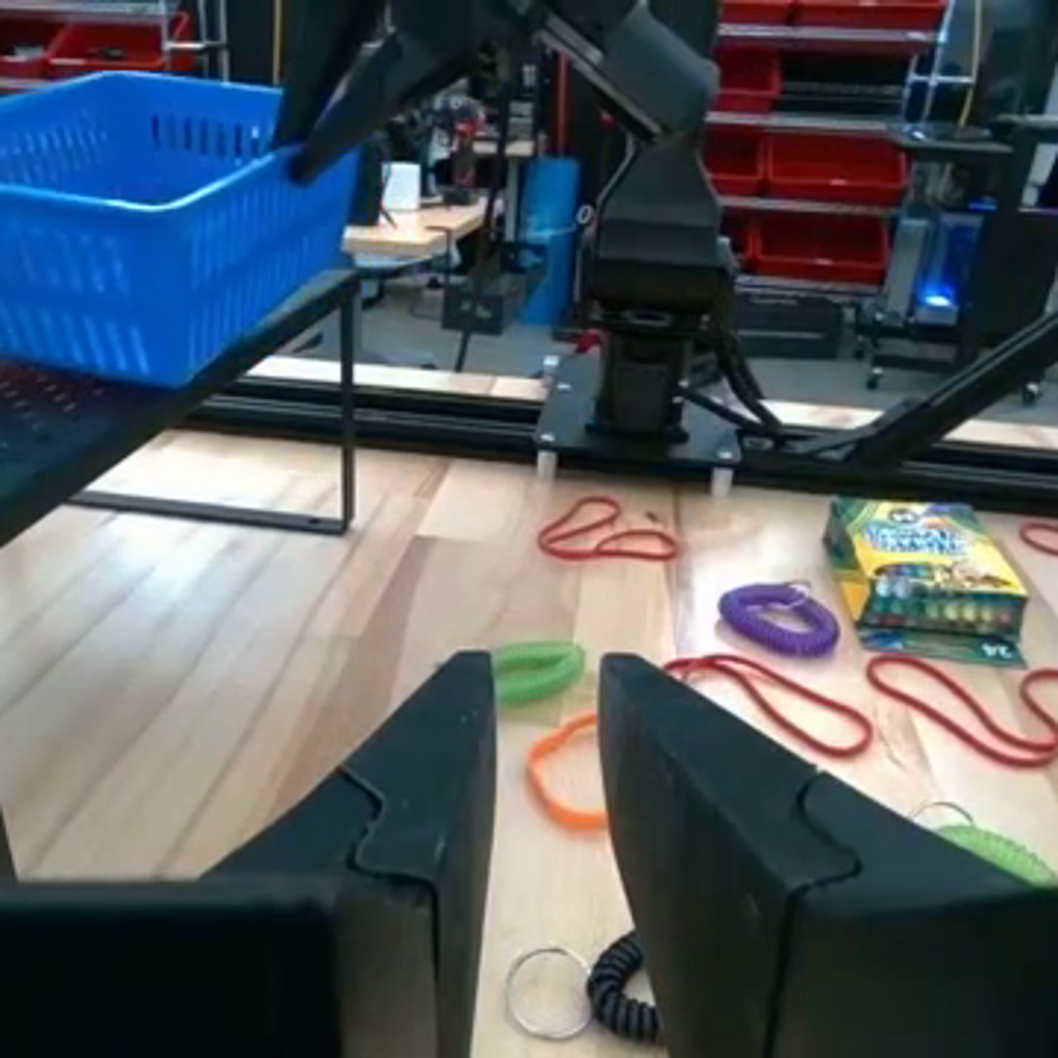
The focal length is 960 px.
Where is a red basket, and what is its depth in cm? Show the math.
Location: (818, 166)
Opposite edges: (764, 164), (905, 173)
Size in pixels = √((905 − 764)² + (173 − 164)²) = 141 px
Actual size ≈ 54.5 cm
Depth = focal length × actual size / size in pixels = 960 × 54.5 / 141 = 371.1 cm
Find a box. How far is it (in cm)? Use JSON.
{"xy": [930, 583], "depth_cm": 43.3}
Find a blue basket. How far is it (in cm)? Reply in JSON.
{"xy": [92, 230], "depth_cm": 23.8}
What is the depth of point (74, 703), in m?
0.371
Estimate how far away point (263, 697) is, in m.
0.379
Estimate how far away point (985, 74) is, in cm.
353.3
